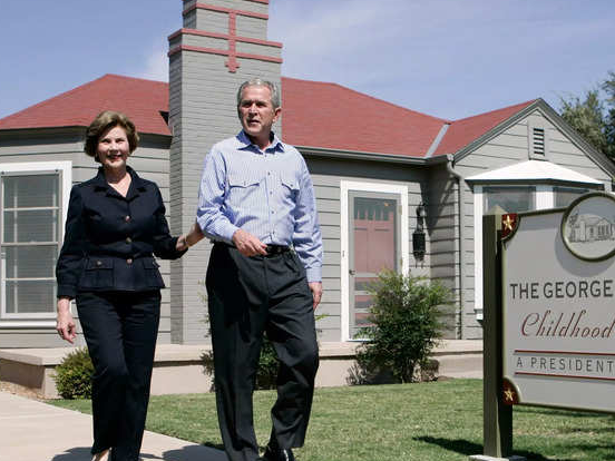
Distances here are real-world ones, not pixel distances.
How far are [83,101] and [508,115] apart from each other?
6732 mm

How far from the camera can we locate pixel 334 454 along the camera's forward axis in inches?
218

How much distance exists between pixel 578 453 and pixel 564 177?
30.2ft

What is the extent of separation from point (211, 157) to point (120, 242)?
652mm

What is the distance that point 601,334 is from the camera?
4.82 meters

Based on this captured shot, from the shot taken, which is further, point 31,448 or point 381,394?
point 381,394

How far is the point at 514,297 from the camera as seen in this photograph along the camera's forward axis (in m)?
5.40

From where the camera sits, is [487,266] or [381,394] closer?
[487,266]

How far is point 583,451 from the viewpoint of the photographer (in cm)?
579

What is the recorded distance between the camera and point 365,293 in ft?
45.1

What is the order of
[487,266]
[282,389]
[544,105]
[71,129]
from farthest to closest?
1. [544,105]
2. [71,129]
3. [487,266]
4. [282,389]

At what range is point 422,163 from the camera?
1428 centimetres

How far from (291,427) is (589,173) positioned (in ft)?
38.7

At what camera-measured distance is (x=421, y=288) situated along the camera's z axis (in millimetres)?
11951

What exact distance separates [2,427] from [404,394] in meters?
4.32

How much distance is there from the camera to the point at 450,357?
41.0 ft

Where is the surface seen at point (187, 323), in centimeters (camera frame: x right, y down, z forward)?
(-164, 127, 1241)

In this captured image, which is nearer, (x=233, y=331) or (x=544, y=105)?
(x=233, y=331)

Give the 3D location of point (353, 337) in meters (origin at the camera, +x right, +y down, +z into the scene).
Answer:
(0.68, 1.58, 13.23)

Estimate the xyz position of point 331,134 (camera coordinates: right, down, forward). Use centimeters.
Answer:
(38, -151, 1420)

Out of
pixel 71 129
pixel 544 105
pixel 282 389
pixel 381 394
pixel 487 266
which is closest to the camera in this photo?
pixel 282 389

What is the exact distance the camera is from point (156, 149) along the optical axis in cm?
1288

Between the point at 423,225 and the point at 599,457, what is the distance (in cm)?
896
